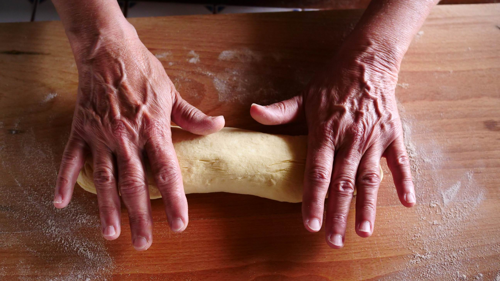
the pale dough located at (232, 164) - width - 0.055 m
